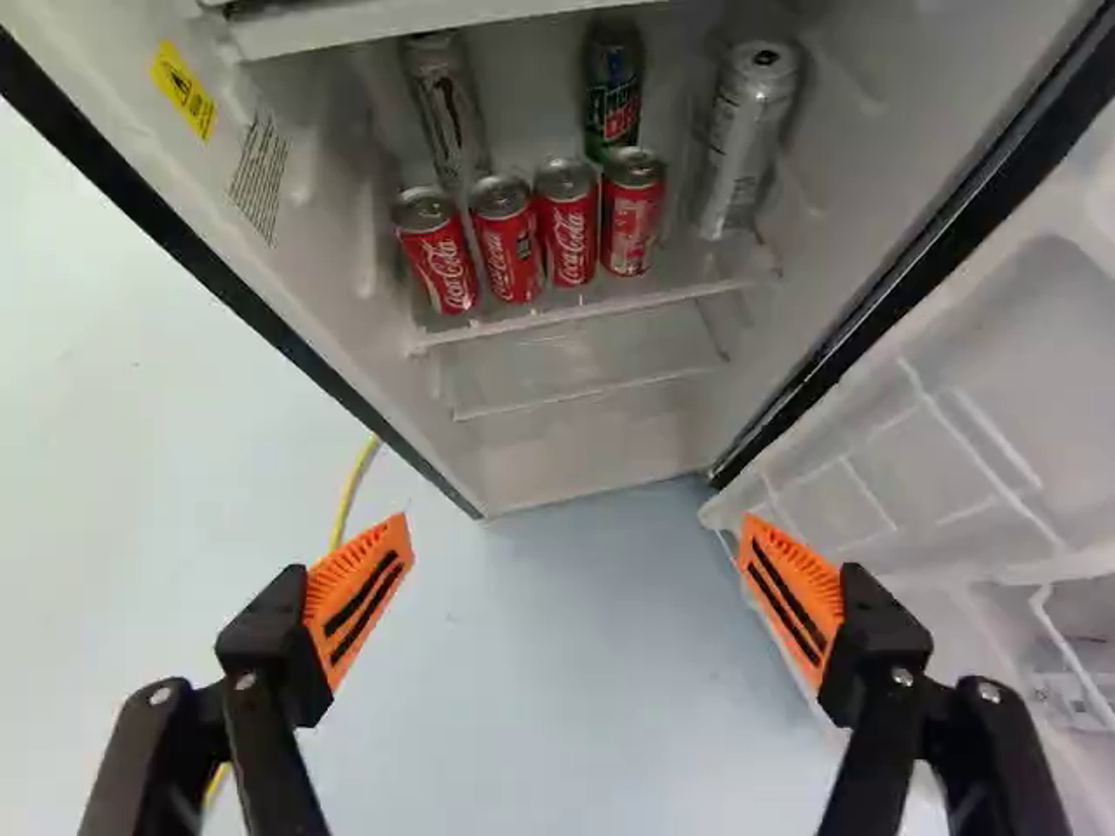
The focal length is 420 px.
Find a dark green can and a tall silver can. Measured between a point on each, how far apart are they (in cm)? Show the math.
Dark green can: pixel (614, 87), depth ≈ 43.3 cm
Tall silver can: pixel (748, 140), depth ≈ 35.7 cm
Offset across the image ≈ 15.5 cm
Depth offset = 43.3 - 35.7 = 7.6 cm
Total distance = √(offset across the image² + depth offset²) = √(15.5² + 7.6²) = 17.3 cm
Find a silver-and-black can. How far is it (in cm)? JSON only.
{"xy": [446, 110], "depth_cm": 39.8}
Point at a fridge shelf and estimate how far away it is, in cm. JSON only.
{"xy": [601, 305], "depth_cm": 43.1}
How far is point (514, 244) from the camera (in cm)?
36.4
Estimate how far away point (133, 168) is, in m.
0.165
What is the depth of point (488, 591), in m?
0.675
